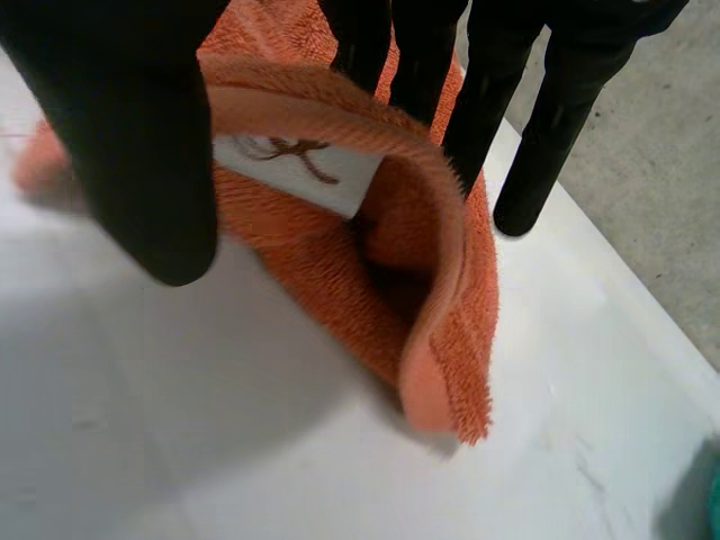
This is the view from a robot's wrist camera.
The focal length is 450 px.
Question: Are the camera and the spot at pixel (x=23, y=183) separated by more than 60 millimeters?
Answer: Yes

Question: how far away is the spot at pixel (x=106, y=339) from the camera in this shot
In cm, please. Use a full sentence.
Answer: The distance between the lens and the spot at pixel (x=106, y=339) is 10.3 centimeters.

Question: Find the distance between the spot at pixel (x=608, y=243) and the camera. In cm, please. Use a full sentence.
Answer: Seen from the camera, the spot at pixel (x=608, y=243) lies at a depth of 51.1 centimeters.

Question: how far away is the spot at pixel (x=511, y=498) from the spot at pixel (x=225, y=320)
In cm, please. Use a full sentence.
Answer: Taking depth into account, the spot at pixel (x=225, y=320) and the spot at pixel (x=511, y=498) are 11.9 centimeters apart.

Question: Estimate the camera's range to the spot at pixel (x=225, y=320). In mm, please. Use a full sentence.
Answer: In camera coordinates, the spot at pixel (x=225, y=320) has a depth of 125 millimeters.

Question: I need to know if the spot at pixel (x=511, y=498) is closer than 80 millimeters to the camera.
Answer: No

